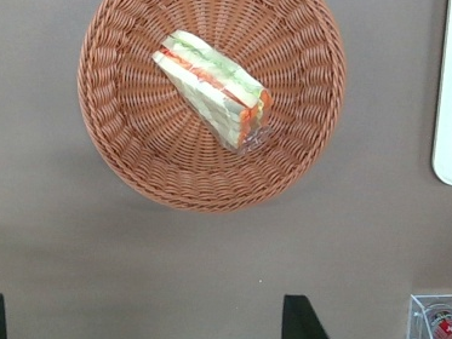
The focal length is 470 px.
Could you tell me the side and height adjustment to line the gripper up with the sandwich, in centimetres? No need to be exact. 4 cm right and 7 cm up in the end effector's frame.
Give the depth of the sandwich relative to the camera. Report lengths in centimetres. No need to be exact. About 46 cm from the camera.
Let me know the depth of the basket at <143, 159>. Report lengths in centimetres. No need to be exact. 56 cm or so.
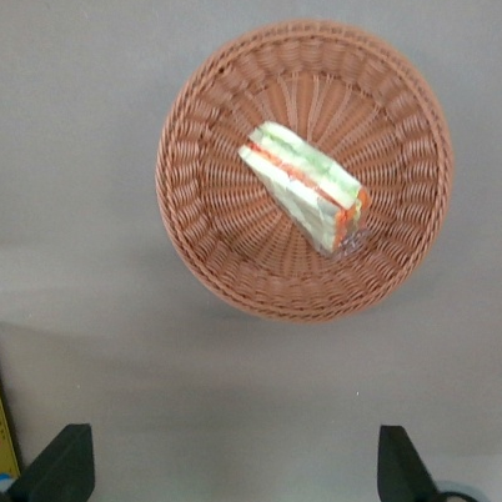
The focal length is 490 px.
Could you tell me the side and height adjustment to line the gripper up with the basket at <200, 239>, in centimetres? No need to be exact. 7 cm left and 3 cm up in the end effector's frame.
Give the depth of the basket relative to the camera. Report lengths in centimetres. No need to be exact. About 52 cm from the camera.
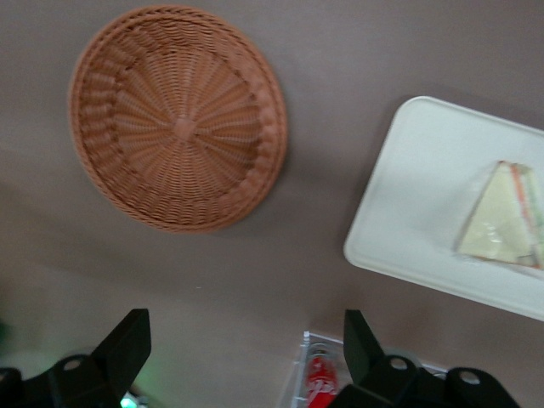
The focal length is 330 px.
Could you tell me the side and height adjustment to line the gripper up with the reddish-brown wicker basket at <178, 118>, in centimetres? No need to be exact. 12 cm left and 13 cm up in the end effector's frame.
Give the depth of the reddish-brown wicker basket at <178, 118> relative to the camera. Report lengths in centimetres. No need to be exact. About 47 cm from the camera.
